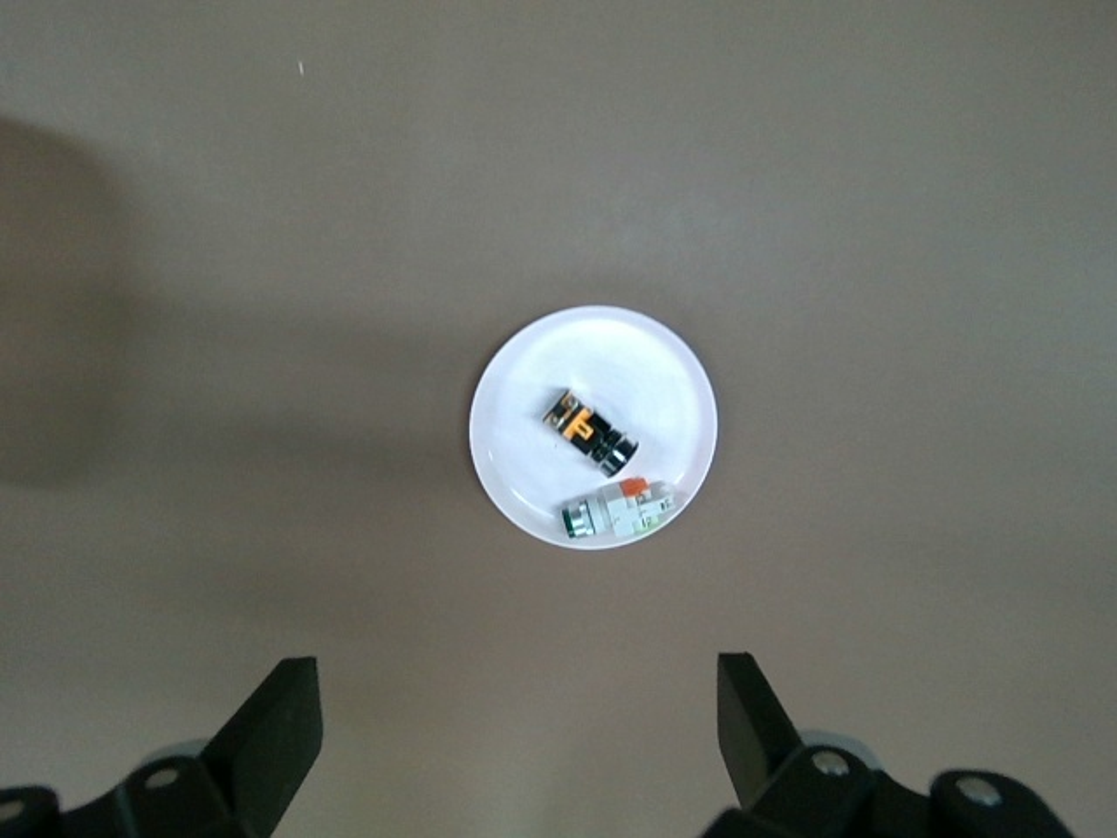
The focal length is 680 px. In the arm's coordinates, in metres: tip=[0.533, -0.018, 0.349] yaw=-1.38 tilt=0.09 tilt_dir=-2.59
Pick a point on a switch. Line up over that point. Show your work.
Switch: pixel (589, 433)
Spot straight below the gripper: (527, 406)
Error right in the picture ≈ 0.043 m
Error up in the picture ≈ -0.013 m
Picture right, in the arm's axes = (cos(yaw), sin(yaw)) = (cos(-1.38), sin(-1.38)) = (0.190, -0.982)
Picture up, in the arm's axes = (-sin(yaw), cos(yaw)) = (0.982, 0.190)
Move = error right × picture right + error up × picture up = 0.043 × (0.190, -0.982) + (-0.013) × (0.982, 0.190) = (-0.005, -0.045) m
Target = tip + move = (0.533, -0.018) + (-0.005, -0.045) = (0.528, -0.063) m
Distance to move = √((-0.005)² + (-0.045)²) = 0.045 m
Lined up before the move (within 0.02 m)? 0.045 ≥ 0.02, so no
